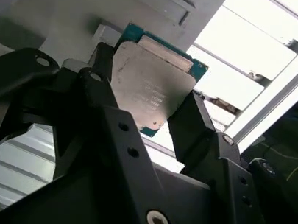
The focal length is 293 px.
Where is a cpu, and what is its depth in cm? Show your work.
Position in the image: (154, 84)
Opposite edges: (113, 51), (181, 104)
Size in pixels = √((181 − 113)² + (104 − 51)²) = 86 px
True size ≈ 4.5 cm
Distance from the camera = focal length × true size ÷ size in pixels = 293 × 4.5 ÷ 86 = 15.3 cm
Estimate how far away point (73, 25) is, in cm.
24.1
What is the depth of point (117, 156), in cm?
7.6
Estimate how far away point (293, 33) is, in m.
0.24
